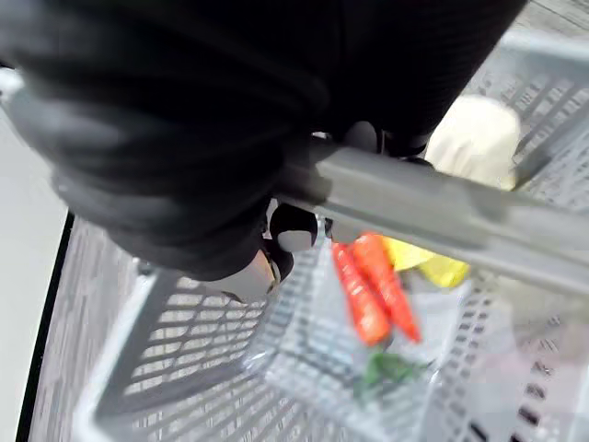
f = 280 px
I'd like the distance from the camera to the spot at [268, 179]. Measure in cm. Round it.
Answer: 7
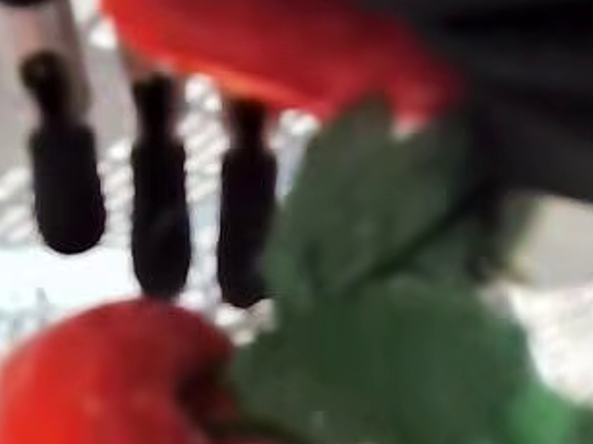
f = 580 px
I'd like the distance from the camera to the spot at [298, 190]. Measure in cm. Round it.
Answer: 9
